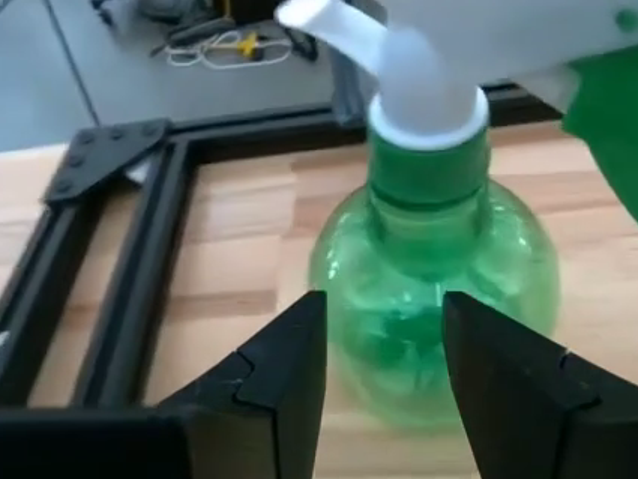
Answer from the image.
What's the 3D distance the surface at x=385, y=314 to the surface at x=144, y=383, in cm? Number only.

12.7

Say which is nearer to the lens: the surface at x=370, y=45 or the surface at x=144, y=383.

surface at x=370, y=45

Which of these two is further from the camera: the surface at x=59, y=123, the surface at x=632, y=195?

surface at x=59, y=123

